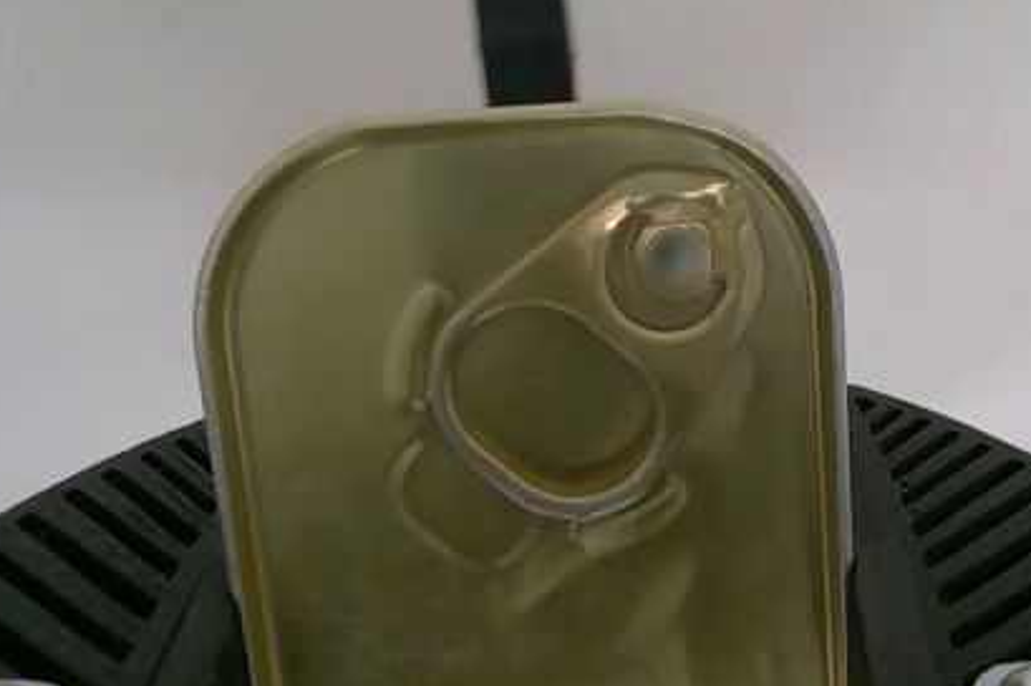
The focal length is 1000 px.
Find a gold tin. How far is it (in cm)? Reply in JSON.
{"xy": [525, 394], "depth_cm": 8.4}
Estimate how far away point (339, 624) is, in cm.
8.5
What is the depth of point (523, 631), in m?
0.09
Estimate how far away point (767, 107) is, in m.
0.21
